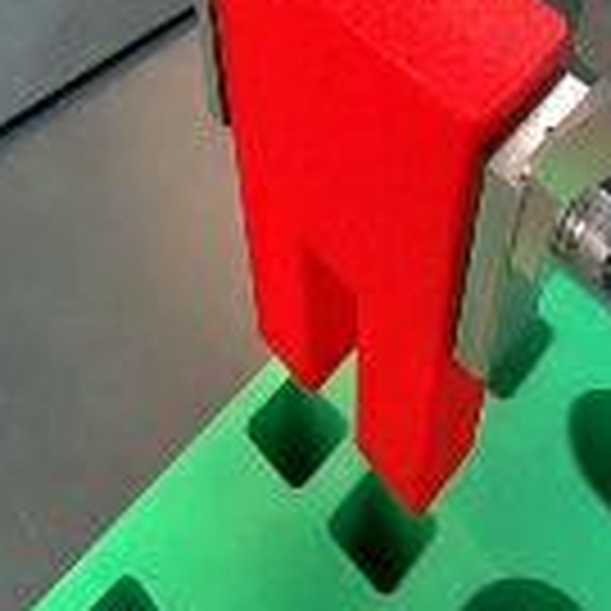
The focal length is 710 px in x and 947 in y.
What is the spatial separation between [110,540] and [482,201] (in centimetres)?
16.0

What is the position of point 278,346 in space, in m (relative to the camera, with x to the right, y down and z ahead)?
(-0.007, 0.008, 0.194)

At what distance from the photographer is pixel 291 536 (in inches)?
8.75

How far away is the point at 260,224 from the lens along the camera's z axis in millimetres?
167

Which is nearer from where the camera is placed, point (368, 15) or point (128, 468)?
point (368, 15)

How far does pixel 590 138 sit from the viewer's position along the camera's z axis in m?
0.095

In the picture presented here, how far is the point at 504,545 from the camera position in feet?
0.719

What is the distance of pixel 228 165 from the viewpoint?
1.244ft

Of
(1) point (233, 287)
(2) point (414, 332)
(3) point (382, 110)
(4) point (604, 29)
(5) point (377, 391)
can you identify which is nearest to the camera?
(4) point (604, 29)

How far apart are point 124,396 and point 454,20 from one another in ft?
0.773

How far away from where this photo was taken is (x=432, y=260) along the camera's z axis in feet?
0.400

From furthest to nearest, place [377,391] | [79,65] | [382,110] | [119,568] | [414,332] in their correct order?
[79,65] → [119,568] → [377,391] → [414,332] → [382,110]

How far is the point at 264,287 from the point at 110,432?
146mm

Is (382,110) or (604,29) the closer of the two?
(604,29)

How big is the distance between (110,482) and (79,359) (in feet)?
0.169

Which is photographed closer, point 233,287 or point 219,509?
point 219,509

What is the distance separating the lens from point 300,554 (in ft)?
0.718

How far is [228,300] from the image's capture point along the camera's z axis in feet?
1.099

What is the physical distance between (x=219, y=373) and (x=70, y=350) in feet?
0.226

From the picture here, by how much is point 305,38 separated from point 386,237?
30 mm

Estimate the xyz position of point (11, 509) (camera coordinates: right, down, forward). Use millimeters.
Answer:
(-118, 61, 285)

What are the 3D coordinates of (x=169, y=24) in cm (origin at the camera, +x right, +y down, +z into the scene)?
(-8.3, -12.9, 43.7)

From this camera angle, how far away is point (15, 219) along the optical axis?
362 millimetres
